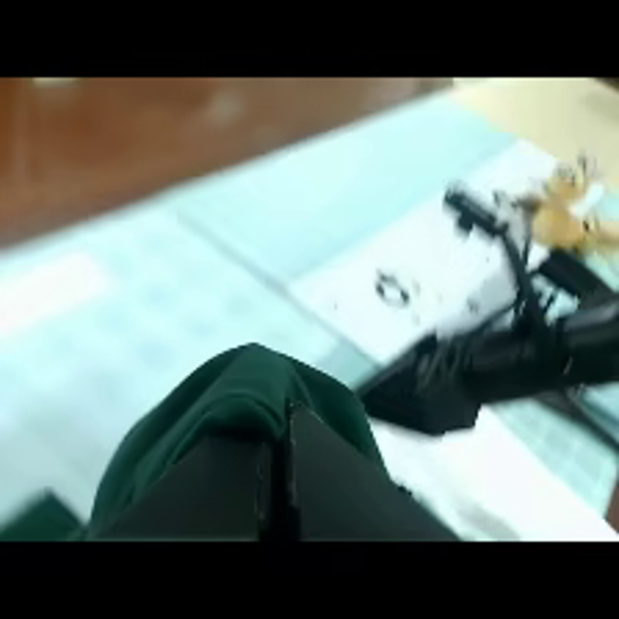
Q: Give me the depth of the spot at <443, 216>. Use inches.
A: Maybe 50.2 inches.
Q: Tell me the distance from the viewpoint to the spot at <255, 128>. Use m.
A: Around 1.256 metres.
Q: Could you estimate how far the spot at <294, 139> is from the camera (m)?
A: Its depth is about 1.279 metres.
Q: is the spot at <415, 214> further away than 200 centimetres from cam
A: No.
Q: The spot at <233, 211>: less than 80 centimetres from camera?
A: No.
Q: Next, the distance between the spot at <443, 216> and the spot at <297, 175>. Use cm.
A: That's roughly 30.1 centimetres.
